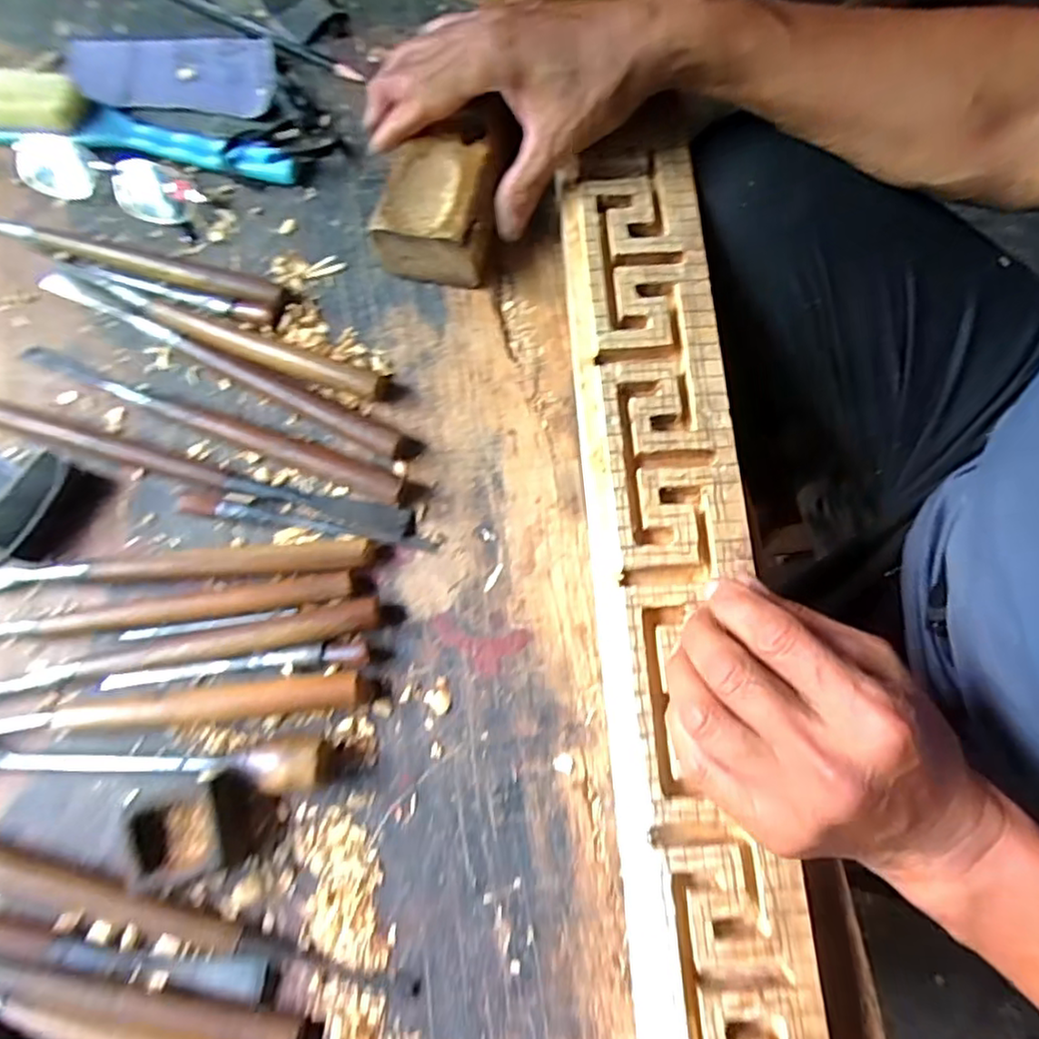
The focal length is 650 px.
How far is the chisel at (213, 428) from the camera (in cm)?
38.5
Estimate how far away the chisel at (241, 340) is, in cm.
39.9
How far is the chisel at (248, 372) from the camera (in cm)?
39.4
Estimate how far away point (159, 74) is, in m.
0.451
